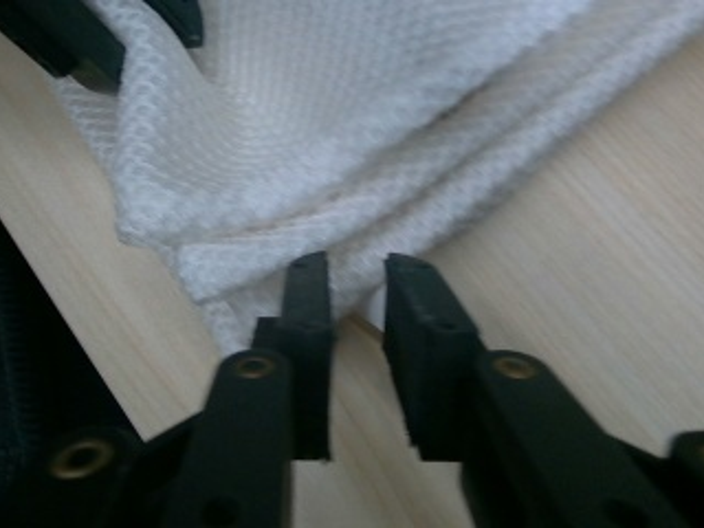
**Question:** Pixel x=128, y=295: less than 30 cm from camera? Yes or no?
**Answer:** yes

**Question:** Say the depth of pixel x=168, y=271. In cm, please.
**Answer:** 13.8 cm

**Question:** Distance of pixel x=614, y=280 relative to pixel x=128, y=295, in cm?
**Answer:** 13.6 cm

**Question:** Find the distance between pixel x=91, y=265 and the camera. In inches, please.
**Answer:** 5.5 in

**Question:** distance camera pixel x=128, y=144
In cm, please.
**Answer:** 10.7 cm

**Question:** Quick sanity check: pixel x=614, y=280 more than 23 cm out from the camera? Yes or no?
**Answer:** no

